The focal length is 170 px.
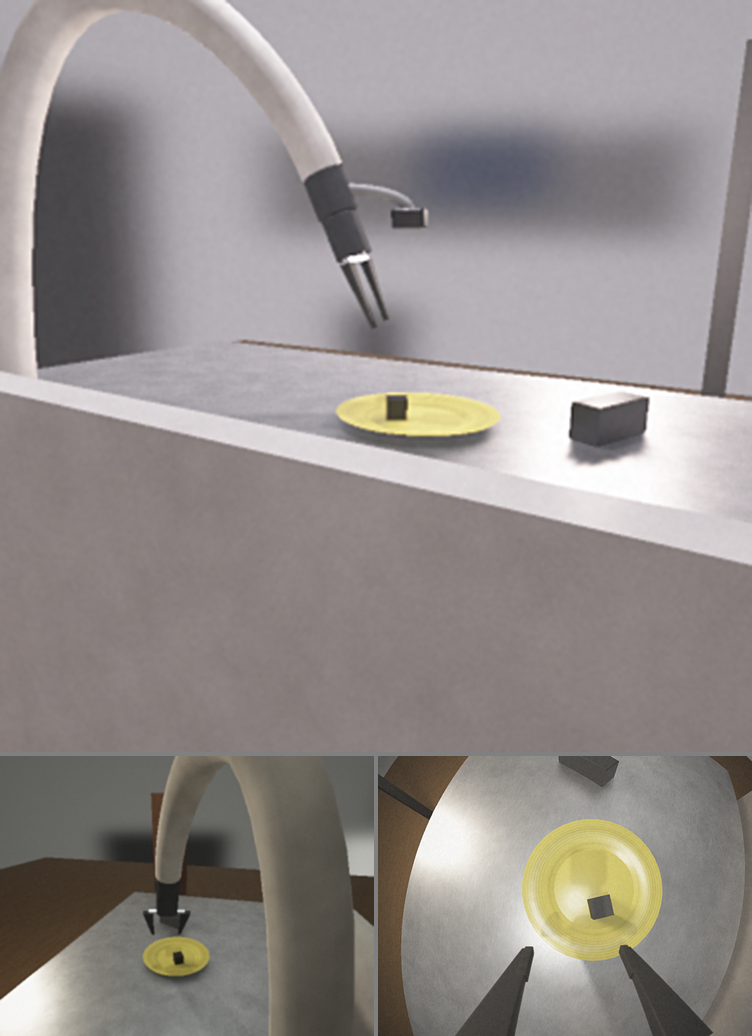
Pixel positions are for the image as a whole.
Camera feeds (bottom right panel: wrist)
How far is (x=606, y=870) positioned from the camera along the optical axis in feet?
0.767

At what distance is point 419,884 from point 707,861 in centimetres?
57.4

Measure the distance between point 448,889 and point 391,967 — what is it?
219.3 cm

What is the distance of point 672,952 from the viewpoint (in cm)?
22.8

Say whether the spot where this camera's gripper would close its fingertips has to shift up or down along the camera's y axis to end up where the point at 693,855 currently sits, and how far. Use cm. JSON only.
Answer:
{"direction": "up", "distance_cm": 11.3}

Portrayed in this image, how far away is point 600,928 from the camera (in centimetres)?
23.0

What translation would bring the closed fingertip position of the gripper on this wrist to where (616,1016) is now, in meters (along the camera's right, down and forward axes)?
(0.081, 0.169, 0.110)

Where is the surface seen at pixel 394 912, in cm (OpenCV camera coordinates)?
(-178.5, 17.4, 106.6)

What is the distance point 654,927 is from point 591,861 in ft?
0.468

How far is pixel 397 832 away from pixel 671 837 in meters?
2.371

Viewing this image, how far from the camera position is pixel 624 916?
23.0cm

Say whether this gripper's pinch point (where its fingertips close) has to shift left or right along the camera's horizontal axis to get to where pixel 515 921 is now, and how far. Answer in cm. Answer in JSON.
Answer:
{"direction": "left", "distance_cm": 8.4}

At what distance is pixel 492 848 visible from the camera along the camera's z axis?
245mm

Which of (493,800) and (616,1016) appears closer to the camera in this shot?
(616,1016)

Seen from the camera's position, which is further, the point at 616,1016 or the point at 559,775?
the point at 559,775

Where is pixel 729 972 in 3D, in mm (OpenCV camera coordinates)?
(504, 233, 286)

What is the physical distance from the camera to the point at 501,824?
24.6 centimetres

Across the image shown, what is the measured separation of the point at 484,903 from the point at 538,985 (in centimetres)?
15.4

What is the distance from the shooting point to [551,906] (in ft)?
0.756

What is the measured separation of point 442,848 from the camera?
9.79 inches

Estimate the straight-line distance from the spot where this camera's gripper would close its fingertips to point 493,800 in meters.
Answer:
0.287

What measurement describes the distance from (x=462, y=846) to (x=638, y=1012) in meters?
0.434

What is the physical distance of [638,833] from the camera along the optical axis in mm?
239

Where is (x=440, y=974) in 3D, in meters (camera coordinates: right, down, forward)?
(-0.246, 0.156, 0.238)
